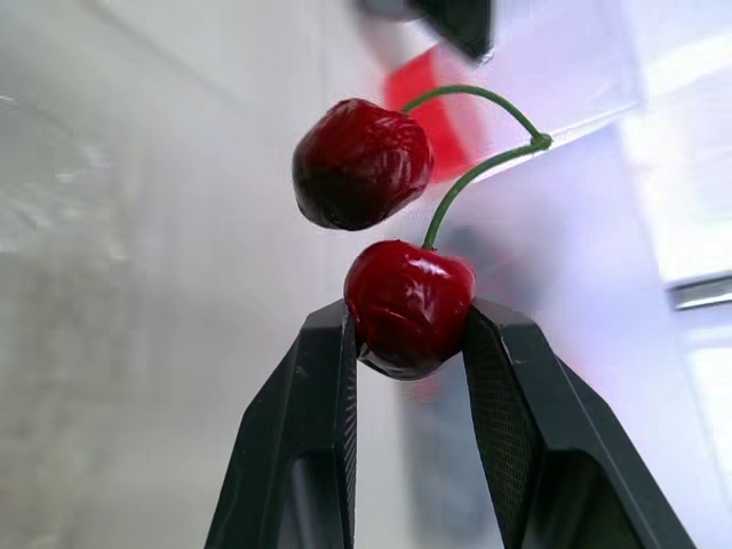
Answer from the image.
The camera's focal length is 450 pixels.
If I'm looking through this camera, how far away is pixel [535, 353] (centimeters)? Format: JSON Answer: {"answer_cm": 7.0}
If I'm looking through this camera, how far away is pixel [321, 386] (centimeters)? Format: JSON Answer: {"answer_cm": 6.6}
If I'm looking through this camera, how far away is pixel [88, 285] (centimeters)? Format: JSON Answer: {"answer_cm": 20.8}
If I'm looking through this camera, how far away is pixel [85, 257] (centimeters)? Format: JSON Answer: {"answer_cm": 20.9}
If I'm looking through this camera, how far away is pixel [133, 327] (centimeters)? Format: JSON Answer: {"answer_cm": 22.1}
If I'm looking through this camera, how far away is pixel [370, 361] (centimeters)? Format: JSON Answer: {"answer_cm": 9.7}
